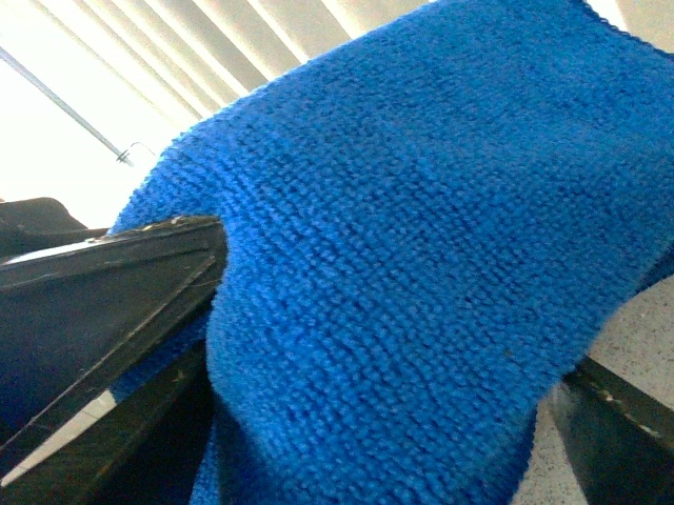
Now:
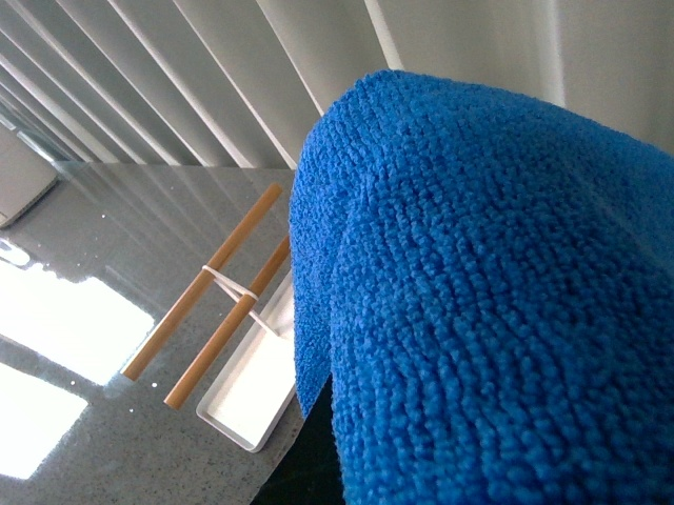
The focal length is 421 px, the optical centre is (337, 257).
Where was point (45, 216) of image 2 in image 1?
hidden
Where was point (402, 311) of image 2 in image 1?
moved
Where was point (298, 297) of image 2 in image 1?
moved
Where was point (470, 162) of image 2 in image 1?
moved
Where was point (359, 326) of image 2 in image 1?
moved
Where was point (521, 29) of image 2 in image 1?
out of view
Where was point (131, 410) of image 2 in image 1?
hidden
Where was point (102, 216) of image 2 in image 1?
hidden
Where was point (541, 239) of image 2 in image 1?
moved
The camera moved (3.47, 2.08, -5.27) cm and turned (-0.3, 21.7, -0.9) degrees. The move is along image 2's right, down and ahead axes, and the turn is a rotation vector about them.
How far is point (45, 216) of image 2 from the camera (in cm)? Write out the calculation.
Match in image 1: hidden, so can't triangulate
Depth ≈ 110.5 cm
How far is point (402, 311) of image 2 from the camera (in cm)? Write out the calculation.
Match in image 1: it moved, so can't triangulate
Depth ≈ 6.2 cm
